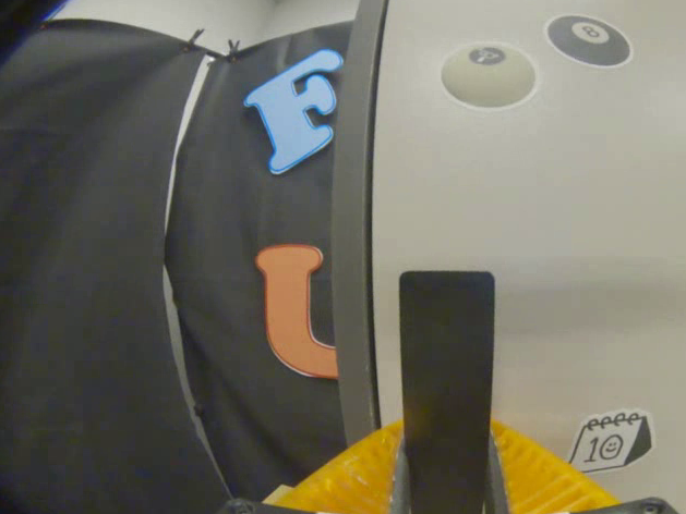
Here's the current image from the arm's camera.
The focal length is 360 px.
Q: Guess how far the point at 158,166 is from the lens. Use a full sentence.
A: The range from the camera to the point at 158,166 is 101.3 cm.
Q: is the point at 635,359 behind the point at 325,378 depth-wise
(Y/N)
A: N
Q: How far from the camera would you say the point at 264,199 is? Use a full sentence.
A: The distance from the camera to the point at 264,199 is 94.7 cm.
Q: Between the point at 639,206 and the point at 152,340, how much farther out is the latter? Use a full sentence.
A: The additional distance from the camera to the point at 152,340, beyond the point at 639,206, is 81.5 cm.
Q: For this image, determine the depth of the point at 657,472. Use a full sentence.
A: The camera is separated from the point at 657,472 by 9.7 cm.
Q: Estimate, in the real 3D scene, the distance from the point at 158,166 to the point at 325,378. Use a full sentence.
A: The segment joining the point at 158,166 and the point at 325,378 has a length of 89.7 cm.
